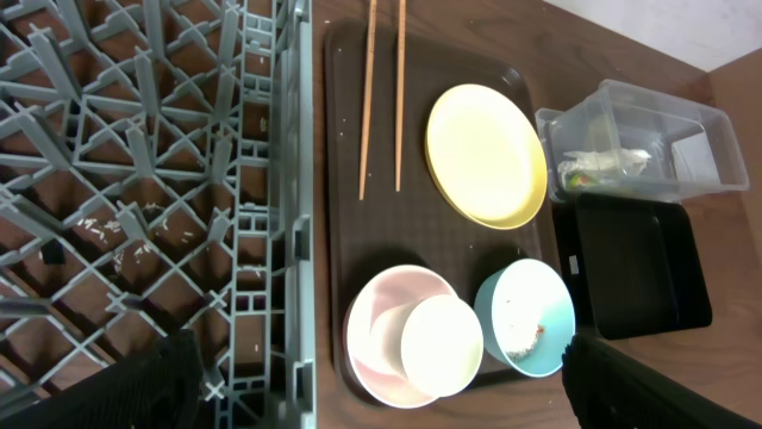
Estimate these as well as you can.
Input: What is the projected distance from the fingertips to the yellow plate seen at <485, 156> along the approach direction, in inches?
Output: Around 15.7 inches.
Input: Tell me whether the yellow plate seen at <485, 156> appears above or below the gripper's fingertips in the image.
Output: Above.
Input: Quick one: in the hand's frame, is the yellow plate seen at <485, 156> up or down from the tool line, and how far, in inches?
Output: 3.0 inches down.
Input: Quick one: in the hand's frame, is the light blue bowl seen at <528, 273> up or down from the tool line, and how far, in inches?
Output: 6.9 inches down.
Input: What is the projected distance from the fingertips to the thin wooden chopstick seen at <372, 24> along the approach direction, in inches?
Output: Around 16.9 inches.
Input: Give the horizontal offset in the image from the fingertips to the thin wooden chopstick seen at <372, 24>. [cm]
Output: 1.4 centimetres to the left.
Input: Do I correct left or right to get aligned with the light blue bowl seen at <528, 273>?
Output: Right.
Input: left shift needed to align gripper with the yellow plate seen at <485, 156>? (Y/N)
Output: N.
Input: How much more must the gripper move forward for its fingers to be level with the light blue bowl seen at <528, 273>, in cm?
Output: Around 28.8 centimetres.
